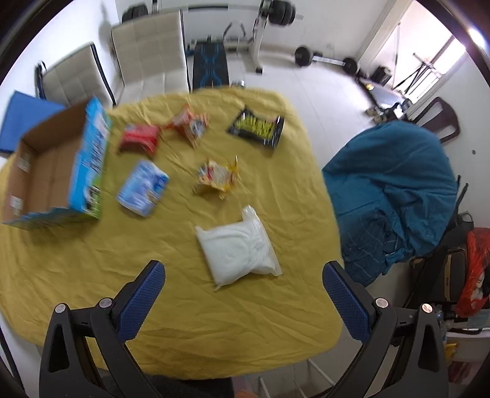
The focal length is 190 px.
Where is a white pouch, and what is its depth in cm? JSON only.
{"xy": [239, 250], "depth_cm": 28.1}
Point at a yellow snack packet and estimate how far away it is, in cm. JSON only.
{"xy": [217, 177], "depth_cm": 32.6}
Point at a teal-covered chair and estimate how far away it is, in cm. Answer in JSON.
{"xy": [395, 190], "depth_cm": 57.8}
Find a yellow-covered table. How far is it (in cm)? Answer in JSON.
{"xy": [91, 275], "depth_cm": 27.4}
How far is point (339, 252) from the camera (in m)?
0.334
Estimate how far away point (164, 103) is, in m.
0.401
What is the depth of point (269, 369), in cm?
26.4
